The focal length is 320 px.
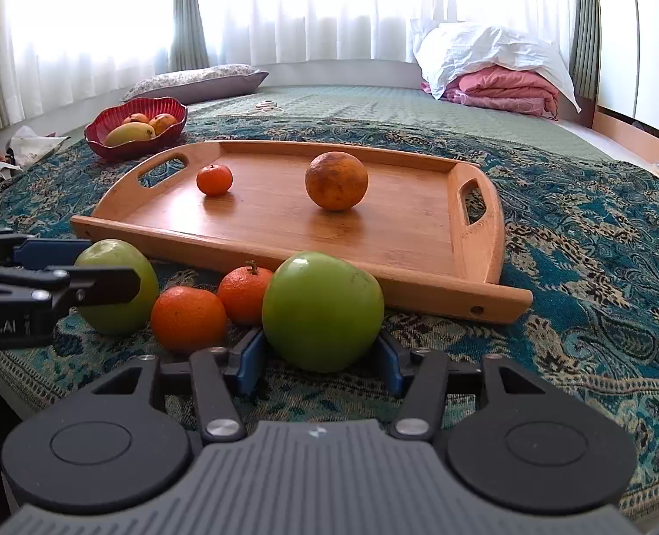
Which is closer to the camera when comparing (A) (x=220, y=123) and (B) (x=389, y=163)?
(B) (x=389, y=163)

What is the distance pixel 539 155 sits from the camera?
0.496 m

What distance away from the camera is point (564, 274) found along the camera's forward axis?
0.678ft

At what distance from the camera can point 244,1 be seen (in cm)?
129.6

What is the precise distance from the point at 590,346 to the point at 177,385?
215 mm

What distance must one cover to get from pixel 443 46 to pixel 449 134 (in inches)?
34.80

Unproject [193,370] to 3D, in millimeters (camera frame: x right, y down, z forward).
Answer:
(-38, 29, 83)

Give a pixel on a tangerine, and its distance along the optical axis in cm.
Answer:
(214, 179), 29.2 cm

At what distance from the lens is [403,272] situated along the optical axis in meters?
0.176

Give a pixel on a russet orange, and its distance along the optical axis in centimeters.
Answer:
(335, 185), 24.9 centimeters

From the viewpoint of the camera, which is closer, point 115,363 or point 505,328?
point 115,363

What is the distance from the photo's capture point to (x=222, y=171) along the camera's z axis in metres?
0.294

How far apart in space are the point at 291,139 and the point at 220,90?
1026mm

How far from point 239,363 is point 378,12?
1.761 metres

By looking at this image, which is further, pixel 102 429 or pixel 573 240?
pixel 573 240

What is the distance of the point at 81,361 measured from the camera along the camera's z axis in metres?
0.141

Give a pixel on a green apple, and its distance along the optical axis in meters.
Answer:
(323, 309), 0.115 meters

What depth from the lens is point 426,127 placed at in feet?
2.016

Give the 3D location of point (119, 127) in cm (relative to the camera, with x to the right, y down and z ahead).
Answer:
(-38.7, -25.6, 46.8)

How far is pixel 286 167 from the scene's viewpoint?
14.38 inches
